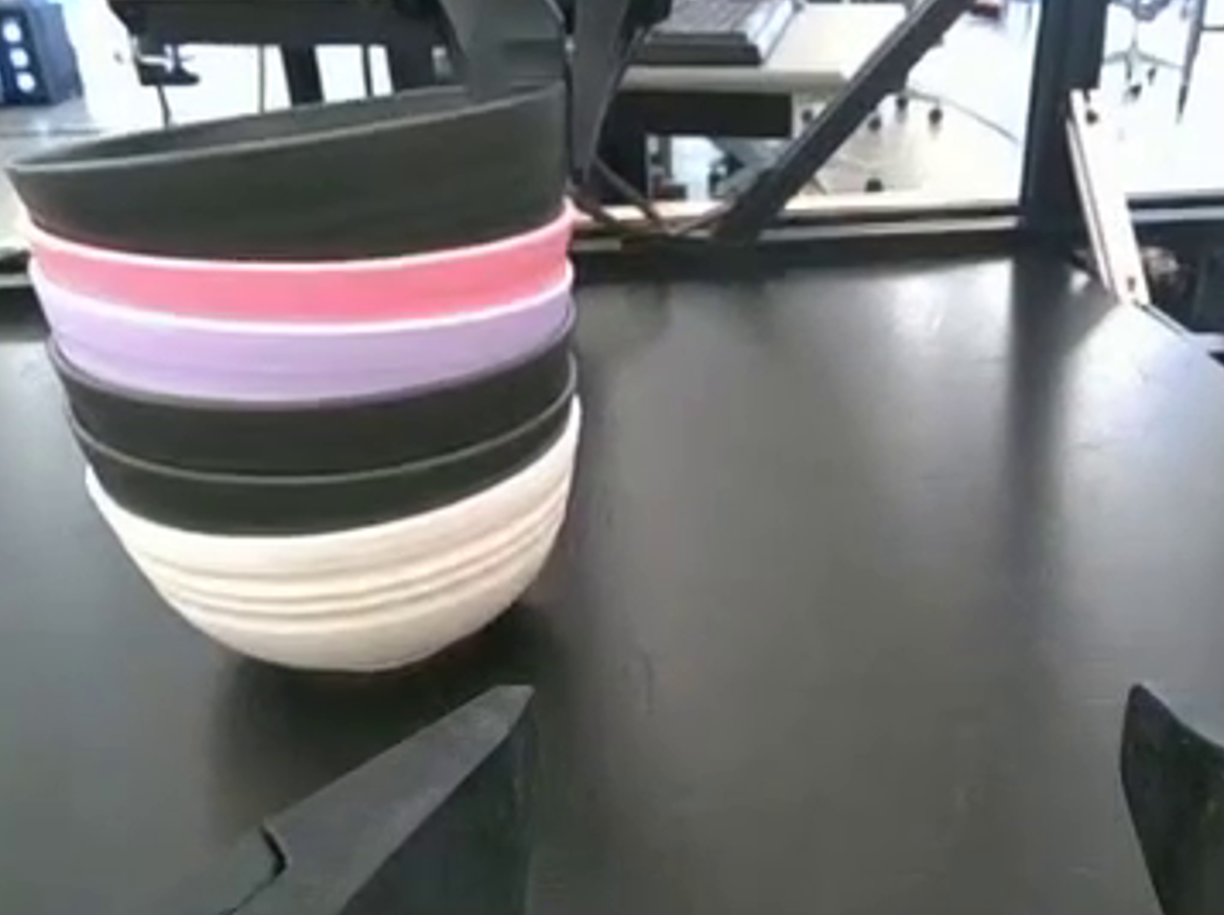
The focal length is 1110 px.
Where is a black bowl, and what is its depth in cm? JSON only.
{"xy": [413, 173], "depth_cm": 25.5}
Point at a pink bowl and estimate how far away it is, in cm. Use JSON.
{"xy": [413, 286], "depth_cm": 26.4}
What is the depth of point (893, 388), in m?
0.56
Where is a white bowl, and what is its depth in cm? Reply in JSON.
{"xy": [354, 601], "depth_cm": 30.1}
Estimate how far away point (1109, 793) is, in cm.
31.0
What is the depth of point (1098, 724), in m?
0.34
